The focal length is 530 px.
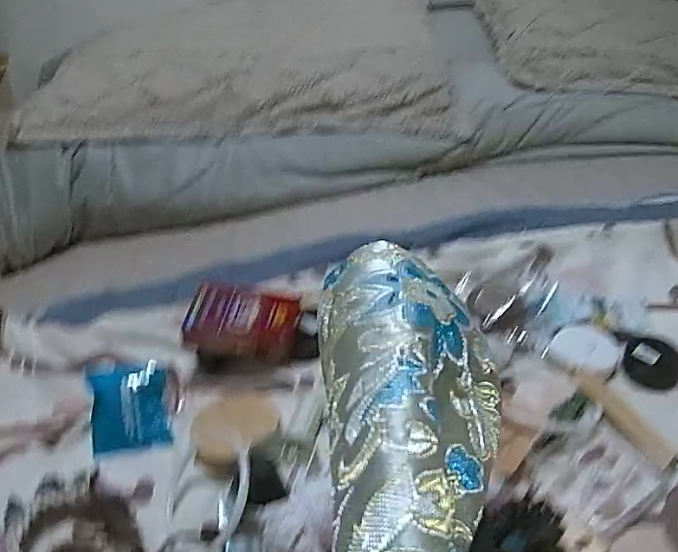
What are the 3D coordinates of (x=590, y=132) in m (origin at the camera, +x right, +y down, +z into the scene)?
(0.385, -0.245, 0.763)

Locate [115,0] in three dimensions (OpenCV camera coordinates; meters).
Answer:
(-0.477, -0.589, 0.938)

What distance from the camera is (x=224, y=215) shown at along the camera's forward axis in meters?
0.707

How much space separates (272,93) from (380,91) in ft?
0.498

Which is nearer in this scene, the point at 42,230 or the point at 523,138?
the point at 42,230

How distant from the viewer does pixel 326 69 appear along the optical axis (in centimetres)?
74.6

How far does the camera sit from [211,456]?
32.5 cm

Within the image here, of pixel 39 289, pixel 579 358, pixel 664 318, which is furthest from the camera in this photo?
pixel 39 289

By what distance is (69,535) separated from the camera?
0.931 ft

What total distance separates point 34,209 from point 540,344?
0.642 metres

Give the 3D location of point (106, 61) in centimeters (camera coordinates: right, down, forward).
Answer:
(-36.3, -34.1, 72.4)

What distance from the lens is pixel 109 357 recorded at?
42.6 cm

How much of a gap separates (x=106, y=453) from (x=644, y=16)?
1086 millimetres

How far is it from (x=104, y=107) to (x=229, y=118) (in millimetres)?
182

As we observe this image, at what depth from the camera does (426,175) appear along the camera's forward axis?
752 mm

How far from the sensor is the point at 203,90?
712 millimetres

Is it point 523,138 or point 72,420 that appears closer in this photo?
point 72,420

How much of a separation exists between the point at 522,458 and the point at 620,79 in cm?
75.4

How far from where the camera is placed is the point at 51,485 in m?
0.303

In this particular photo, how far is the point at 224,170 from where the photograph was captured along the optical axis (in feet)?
2.301

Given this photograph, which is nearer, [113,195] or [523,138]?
[113,195]

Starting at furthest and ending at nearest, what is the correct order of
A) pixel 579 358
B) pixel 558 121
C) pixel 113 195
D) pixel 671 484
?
pixel 558 121
pixel 113 195
pixel 579 358
pixel 671 484

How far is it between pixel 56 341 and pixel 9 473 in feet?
0.446
